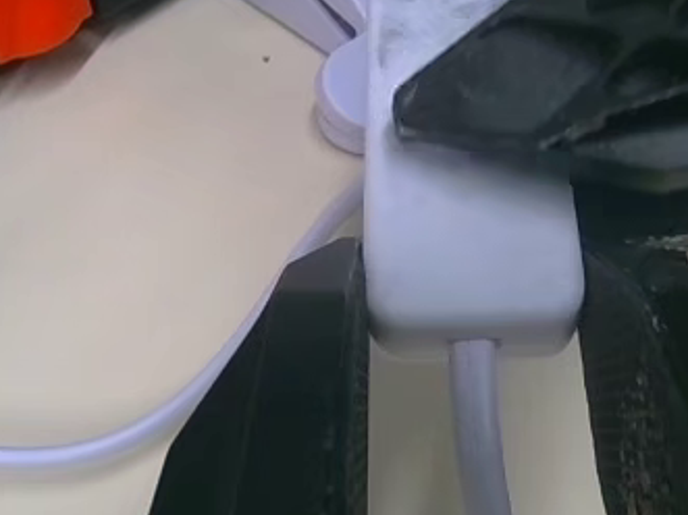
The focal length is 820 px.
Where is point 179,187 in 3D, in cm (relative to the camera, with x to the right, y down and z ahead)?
(-4.1, -1.8, 21.0)

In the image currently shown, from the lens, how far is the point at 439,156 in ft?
0.310

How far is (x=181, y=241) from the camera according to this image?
0.200m

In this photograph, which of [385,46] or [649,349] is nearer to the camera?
[649,349]

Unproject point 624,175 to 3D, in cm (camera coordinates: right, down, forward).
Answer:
(2.8, -0.8, 8.0)

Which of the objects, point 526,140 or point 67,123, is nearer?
point 526,140

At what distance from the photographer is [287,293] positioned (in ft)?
0.281

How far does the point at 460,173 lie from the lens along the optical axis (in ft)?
0.305

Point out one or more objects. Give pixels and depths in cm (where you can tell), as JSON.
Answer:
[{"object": "cord", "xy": [497, 499]}, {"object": "switch", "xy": [454, 237], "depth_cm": 9.0}]

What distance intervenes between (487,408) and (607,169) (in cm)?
2.9

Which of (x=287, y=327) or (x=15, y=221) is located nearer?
(x=287, y=327)

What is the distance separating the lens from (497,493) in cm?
9.3

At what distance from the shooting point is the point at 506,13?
0.091 m

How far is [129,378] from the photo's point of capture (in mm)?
179

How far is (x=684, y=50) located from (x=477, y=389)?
0.042 m

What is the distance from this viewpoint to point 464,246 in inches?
3.52
